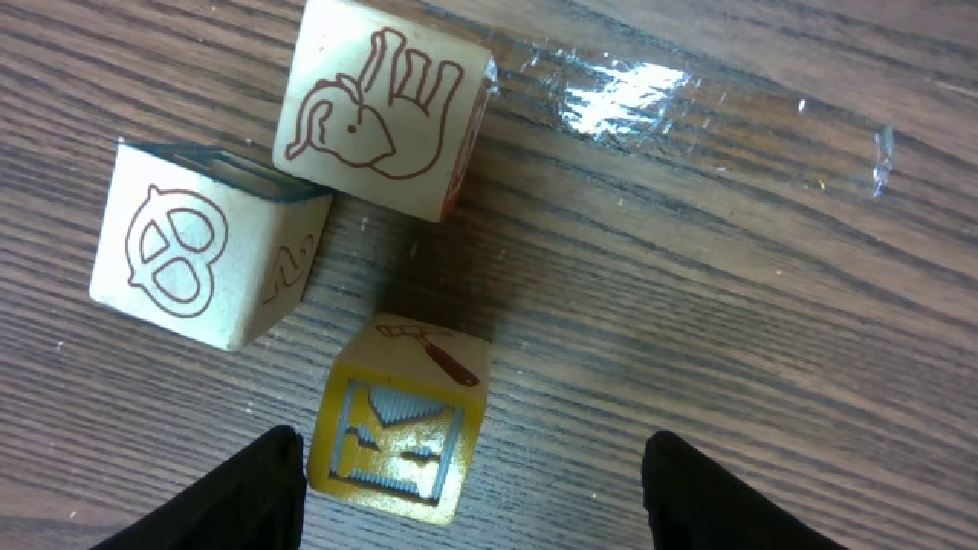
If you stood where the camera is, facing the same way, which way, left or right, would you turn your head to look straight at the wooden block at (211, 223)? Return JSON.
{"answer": "left"}

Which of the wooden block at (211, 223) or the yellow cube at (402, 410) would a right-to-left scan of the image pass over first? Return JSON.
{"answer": "the yellow cube"}

